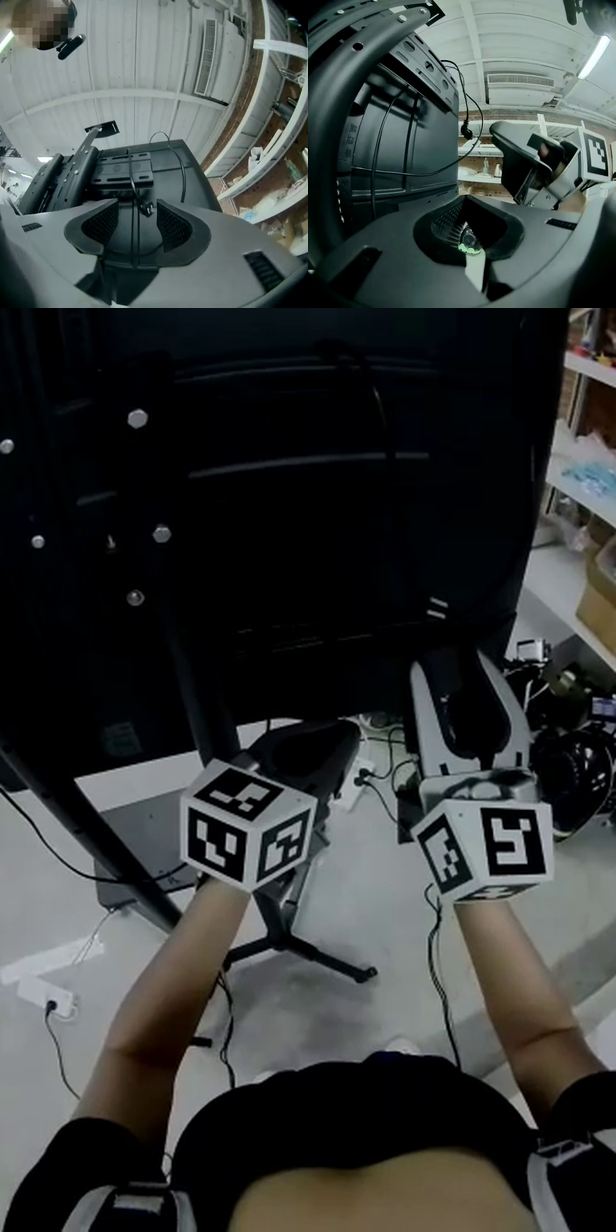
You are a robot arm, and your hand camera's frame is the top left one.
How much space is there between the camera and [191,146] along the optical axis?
2452 millimetres

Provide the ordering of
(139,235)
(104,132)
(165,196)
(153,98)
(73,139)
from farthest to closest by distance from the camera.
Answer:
1. (73,139)
2. (153,98)
3. (104,132)
4. (165,196)
5. (139,235)

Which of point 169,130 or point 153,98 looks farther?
point 169,130

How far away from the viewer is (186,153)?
475mm

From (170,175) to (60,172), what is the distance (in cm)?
49.2

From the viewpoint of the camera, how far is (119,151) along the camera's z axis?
1.675 ft

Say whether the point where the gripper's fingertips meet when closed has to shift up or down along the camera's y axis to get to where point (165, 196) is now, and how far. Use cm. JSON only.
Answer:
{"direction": "down", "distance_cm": 9.2}

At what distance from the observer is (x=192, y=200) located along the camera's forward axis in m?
0.288

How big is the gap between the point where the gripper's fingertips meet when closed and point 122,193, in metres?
0.243

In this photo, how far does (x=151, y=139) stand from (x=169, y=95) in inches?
39.46

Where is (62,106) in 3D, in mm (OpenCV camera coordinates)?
(-1713, -963, 1113)

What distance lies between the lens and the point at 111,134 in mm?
642

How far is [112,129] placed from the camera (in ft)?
2.004

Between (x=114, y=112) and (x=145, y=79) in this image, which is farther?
(x=114, y=112)

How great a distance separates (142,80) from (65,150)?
2.598 meters

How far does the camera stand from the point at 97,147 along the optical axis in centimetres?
198.2

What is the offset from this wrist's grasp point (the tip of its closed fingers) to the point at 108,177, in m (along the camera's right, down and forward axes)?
(-0.119, 0.024, 0.161)

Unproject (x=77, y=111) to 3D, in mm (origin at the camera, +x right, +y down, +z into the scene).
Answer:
(-1440, -856, 1286)

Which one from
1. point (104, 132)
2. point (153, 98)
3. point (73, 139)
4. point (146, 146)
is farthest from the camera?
point (73, 139)

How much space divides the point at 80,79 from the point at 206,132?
284.0cm

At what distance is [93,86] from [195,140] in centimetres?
251.4

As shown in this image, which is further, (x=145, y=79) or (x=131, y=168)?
(x=145, y=79)

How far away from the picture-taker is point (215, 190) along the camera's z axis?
1.849 metres

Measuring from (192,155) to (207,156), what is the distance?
2117 millimetres

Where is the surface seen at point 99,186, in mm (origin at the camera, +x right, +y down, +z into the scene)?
(-170, 105, 249)

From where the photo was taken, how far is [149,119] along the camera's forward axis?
5.741ft

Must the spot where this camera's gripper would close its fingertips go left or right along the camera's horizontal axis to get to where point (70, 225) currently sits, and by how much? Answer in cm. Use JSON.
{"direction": "left", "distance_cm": 2.5}
